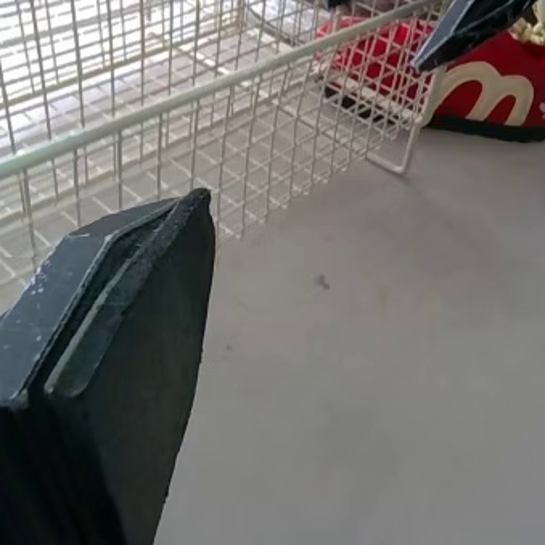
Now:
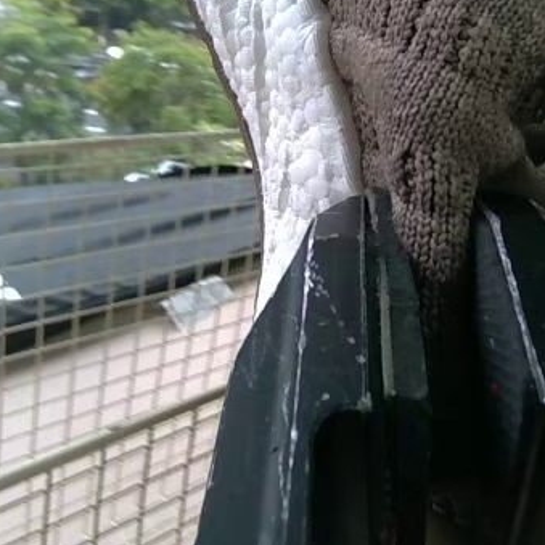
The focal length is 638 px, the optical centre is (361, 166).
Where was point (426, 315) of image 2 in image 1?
on the gripper
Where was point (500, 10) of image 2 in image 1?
out of view
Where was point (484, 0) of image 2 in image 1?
out of view
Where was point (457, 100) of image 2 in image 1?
out of view
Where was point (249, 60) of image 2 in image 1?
out of view
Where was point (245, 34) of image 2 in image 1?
out of view
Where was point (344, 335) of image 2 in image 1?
on the gripper
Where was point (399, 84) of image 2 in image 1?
out of view
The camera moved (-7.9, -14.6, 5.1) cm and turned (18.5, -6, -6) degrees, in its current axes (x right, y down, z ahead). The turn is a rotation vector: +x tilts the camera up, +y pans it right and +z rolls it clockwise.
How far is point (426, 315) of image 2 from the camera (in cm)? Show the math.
In image 1: it moves with the camera, so can't triangulate
Depth ≈ 7.9 cm
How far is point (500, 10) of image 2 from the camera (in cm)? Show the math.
In image 1: out of view, so can't triangulate
Depth ≈ 8.2 cm
